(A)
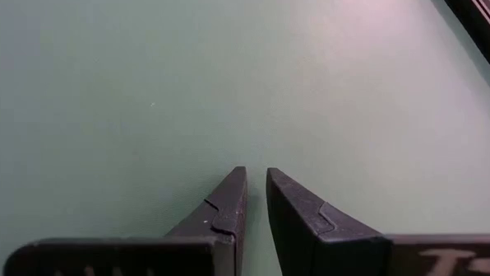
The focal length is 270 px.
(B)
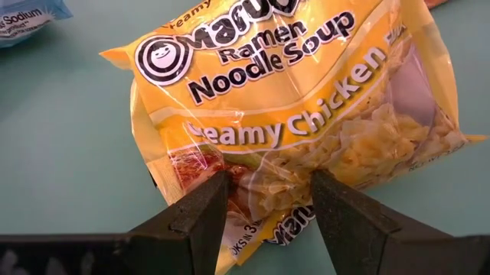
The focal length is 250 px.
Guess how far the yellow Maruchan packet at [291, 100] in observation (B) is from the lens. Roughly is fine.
It's roughly 3 inches from the lens.
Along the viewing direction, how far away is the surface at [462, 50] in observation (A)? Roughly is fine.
Looks like 9 inches.
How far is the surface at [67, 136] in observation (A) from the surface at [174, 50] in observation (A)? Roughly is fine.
I get 2 inches.
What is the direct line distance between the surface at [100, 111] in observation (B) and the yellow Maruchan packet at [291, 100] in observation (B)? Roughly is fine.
My estimate is 5 inches.
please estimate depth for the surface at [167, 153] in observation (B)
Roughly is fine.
Somewhere near 4 inches.
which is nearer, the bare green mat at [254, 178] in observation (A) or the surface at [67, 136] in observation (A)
That would be the surface at [67, 136] in observation (A).
